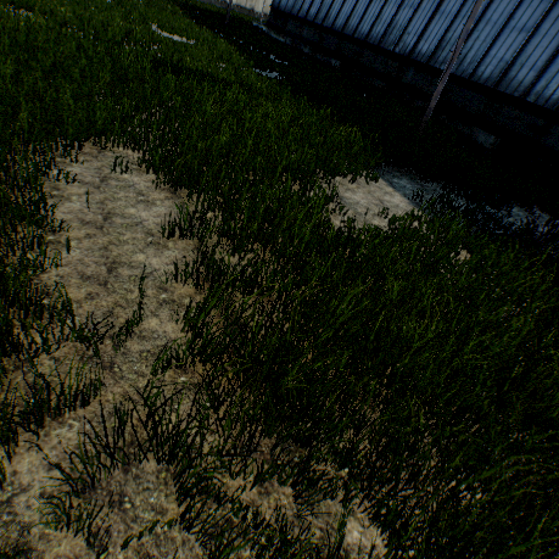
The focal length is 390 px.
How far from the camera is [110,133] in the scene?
6458 millimetres

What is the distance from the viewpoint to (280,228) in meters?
4.84

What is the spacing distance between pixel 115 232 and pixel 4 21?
896cm

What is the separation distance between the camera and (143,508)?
244 centimetres

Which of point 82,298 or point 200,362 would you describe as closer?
point 200,362

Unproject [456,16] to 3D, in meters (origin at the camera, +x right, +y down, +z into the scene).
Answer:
(8.28, -12.38, 17.23)

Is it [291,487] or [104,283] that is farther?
[104,283]

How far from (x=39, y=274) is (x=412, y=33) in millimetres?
22201

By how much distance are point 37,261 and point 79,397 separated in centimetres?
143

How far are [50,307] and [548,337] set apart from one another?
16.3ft

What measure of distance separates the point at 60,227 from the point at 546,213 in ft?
37.4

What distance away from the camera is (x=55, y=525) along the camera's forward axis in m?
2.24

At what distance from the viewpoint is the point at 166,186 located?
569 centimetres

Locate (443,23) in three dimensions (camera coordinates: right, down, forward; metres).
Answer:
(7.92, -12.38, 17.75)

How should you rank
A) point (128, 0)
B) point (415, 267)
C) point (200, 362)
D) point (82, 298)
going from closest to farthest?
1. point (200, 362)
2. point (82, 298)
3. point (415, 267)
4. point (128, 0)

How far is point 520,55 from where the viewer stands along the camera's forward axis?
14.6 meters

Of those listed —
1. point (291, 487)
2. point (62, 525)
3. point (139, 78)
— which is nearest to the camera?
point (62, 525)

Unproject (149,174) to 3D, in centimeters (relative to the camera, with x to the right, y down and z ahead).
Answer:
(-198, -162, 586)

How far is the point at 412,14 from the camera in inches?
760

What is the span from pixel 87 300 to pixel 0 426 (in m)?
1.30

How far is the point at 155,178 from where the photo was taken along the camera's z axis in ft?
19.1

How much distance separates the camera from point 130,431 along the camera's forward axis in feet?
9.09

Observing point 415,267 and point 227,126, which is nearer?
point 415,267
